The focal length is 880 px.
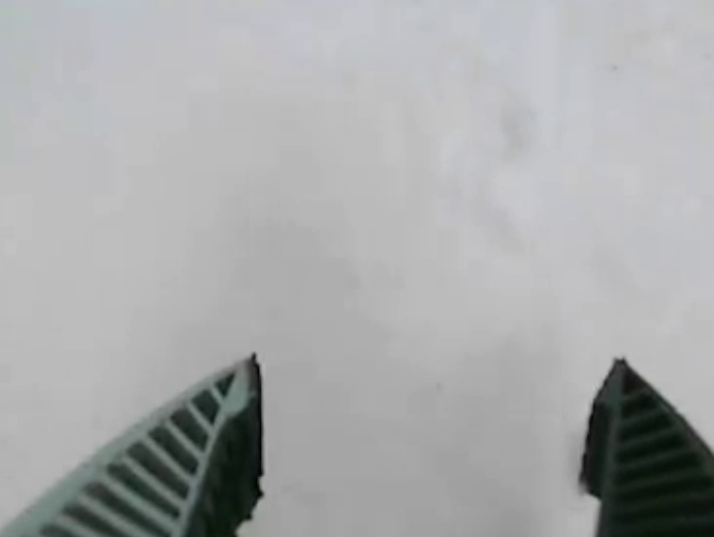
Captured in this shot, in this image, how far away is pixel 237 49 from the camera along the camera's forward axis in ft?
0.684

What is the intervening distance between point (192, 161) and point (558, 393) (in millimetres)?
102

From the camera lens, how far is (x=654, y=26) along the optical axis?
0.528 feet

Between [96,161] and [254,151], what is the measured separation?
1.96 inches

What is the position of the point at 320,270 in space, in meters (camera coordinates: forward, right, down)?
(0.183, -0.008, 0.000)

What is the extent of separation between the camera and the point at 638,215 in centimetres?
15.4

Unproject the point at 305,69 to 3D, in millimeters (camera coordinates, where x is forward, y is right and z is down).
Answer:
(197, -12, -45)

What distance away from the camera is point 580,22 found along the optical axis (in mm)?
168

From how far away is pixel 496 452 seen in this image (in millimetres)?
157

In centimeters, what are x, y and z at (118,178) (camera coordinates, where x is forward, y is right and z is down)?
(21.7, -6.0, -2.2)

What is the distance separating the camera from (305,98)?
0.195 m

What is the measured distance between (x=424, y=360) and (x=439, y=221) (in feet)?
0.089

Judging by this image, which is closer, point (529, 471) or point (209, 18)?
point (529, 471)

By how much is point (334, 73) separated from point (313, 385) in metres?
0.069

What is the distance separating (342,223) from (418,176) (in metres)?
0.019

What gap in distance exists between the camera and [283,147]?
19.5 cm

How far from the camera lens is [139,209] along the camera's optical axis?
21.1cm

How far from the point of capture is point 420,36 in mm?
185

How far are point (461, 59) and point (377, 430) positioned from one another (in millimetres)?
76
